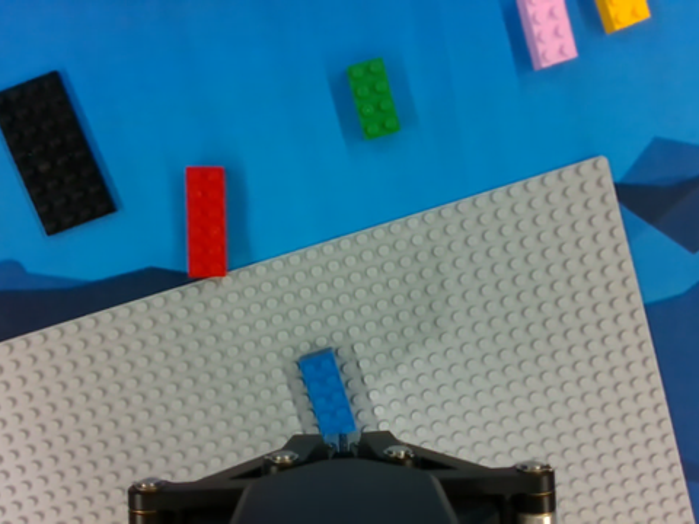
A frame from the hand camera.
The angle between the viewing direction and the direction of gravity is 8 deg.
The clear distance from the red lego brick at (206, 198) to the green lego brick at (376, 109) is 2.4 inches.
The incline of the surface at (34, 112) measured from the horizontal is 1 deg.
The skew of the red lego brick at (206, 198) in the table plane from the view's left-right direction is 90 deg.
